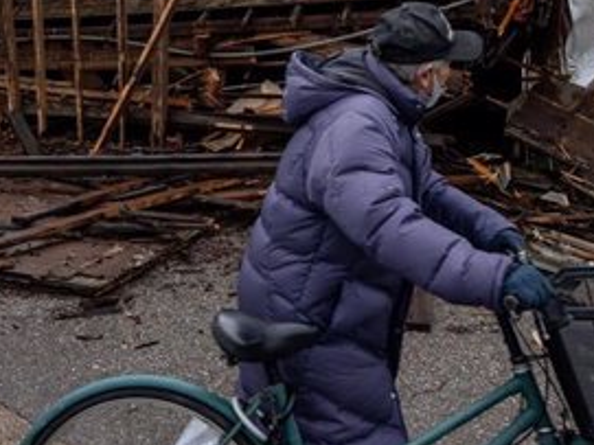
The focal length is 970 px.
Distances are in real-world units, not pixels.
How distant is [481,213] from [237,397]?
0.85 metres

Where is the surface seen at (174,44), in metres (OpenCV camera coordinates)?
(-1.30, -1.88, 10.17)

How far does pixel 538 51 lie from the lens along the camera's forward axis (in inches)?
362

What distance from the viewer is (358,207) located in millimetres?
2406

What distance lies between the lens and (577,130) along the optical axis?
8375mm

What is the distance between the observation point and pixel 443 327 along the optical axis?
18.6 ft

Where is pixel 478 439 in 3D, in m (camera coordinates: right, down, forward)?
(0.74, 0.87, 4.05)

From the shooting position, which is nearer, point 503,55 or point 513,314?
point 513,314

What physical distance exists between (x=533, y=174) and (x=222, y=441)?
6349mm

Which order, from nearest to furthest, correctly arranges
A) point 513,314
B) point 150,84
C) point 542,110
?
point 513,314 → point 542,110 → point 150,84

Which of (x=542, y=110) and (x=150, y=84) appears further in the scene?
(x=150, y=84)

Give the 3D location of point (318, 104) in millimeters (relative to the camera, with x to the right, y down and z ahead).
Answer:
(61, -326, 2640)

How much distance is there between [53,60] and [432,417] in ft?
25.5

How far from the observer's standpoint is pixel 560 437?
2.46m

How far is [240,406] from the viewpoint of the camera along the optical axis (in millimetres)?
2659

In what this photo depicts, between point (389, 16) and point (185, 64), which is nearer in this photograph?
point (389, 16)

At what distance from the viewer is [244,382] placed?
9.09ft

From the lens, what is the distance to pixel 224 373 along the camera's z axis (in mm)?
5028

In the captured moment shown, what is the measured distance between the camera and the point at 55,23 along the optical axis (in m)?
11.1

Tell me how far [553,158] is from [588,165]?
13.2 inches

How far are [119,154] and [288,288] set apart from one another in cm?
683

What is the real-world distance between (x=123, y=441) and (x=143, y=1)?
809 centimetres

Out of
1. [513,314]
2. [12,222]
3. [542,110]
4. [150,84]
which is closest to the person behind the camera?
[513,314]
